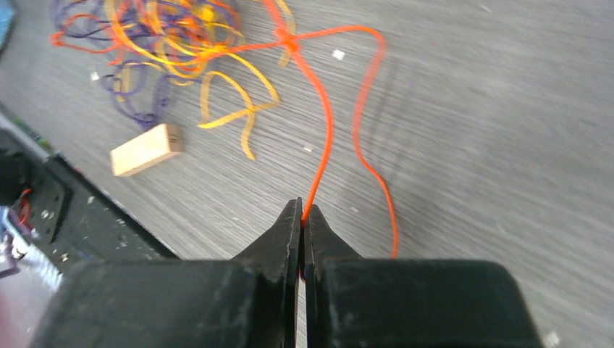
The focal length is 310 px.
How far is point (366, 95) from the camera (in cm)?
18.8
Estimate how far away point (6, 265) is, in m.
0.408
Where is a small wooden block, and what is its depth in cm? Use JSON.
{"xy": [156, 145], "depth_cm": 25.6}
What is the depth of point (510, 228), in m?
0.152
